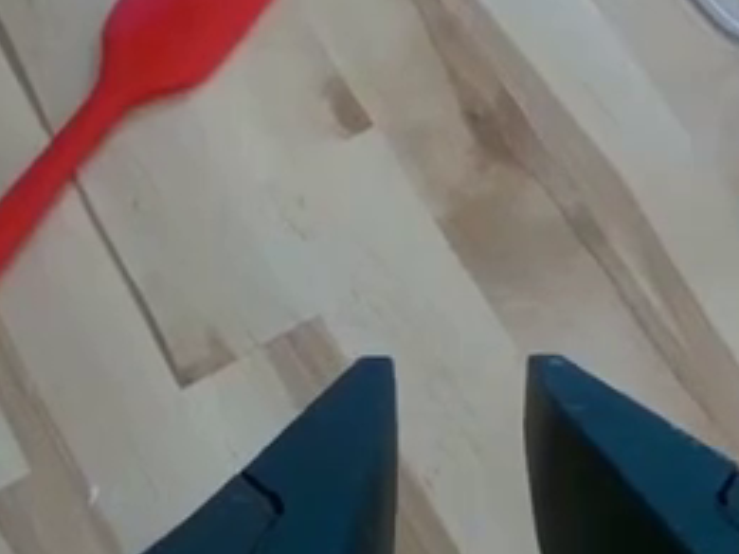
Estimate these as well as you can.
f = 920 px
Compute the depth of point (35, 154) in camera coordinates.
=> 27.1 centimeters
Compute the depth of point (697, 421) in camera coordinates.
=> 26.5 centimeters
Compute the depth of point (413, 285) in camera coordinates.
=> 26.9 centimeters
Compute the depth of point (720, 549) in camera coordinates.
=> 6.4 centimeters
Compute the depth of point (643, 44) in camera coordinates.
=> 30.1 centimeters
